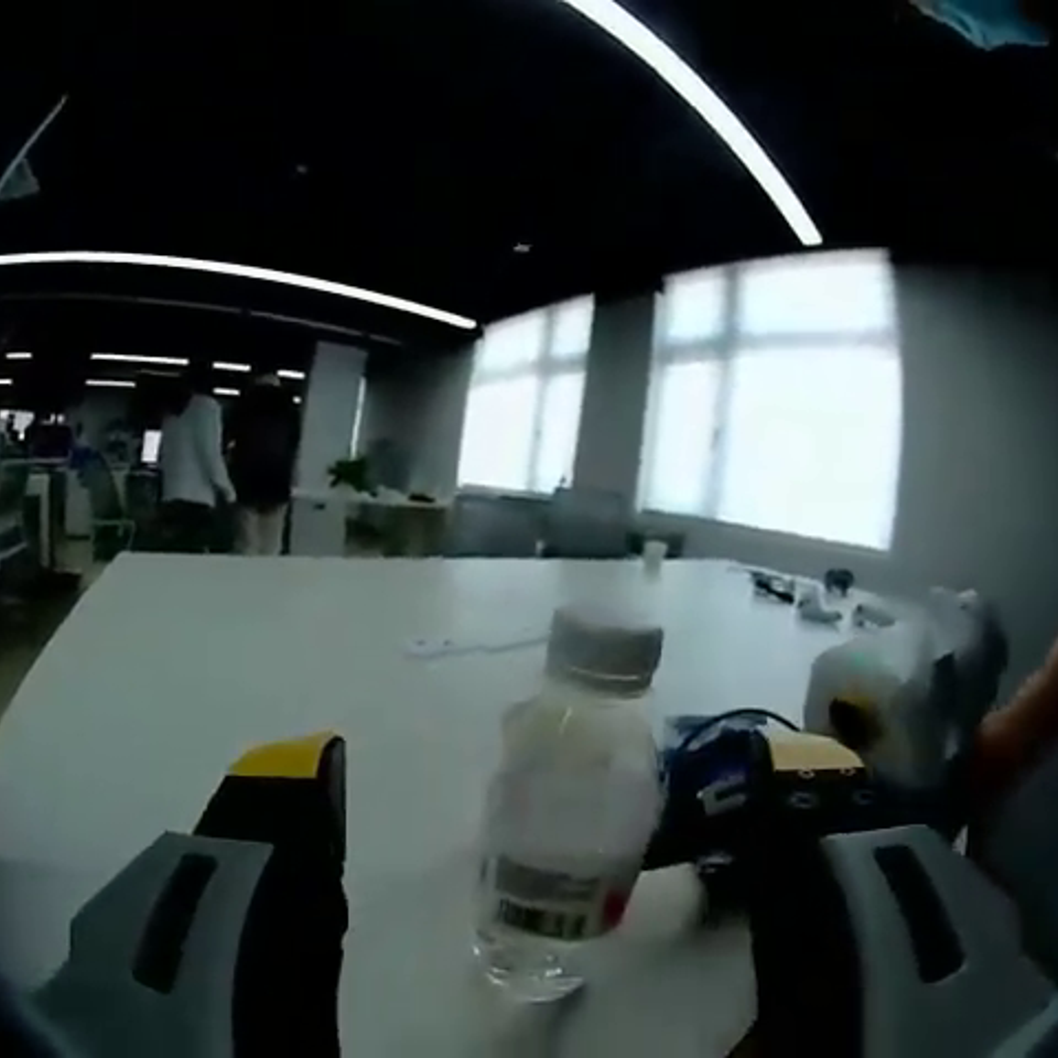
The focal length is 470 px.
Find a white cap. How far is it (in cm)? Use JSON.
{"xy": [605, 651], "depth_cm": 12.0}
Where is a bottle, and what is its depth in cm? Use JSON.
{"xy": [576, 787], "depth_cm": 11.7}
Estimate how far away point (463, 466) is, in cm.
462.4
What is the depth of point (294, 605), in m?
0.629
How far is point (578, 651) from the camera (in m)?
0.122
